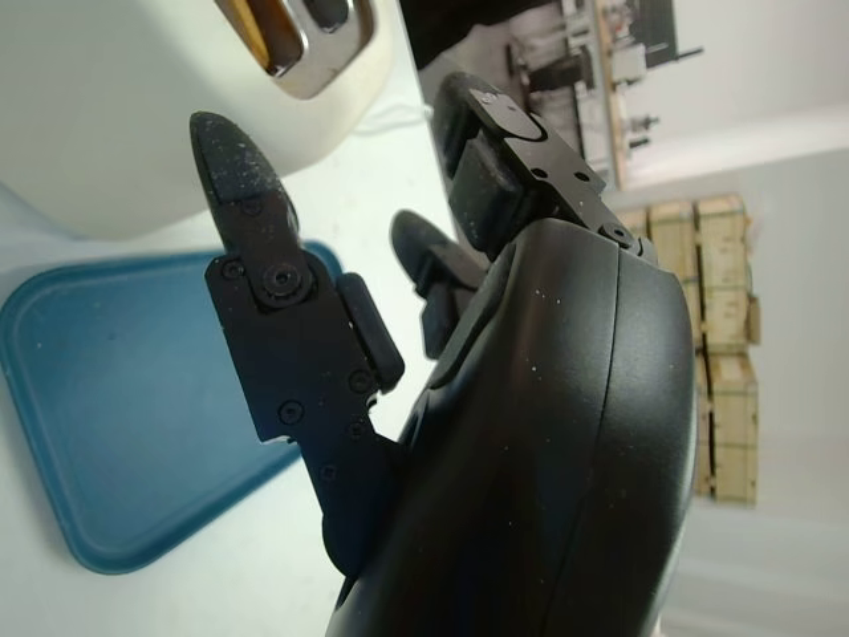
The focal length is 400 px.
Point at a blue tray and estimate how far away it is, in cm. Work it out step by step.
Position in the image: (121, 398)
Opposite edges: (90, 263), (195, 531)
Size in the image = sqrt((195 - 90)^2 + (531 - 263)^2) = 288 px
True size: about 15.2 cm
Distance from the camera = focal length * true size / size in the image = 400 * 15.2 / 288 = 21.1 cm
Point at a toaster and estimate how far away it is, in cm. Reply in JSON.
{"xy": [146, 106], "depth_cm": 11.6}
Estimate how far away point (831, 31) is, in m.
2.192
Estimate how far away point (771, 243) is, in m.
2.515
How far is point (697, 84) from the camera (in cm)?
268.2
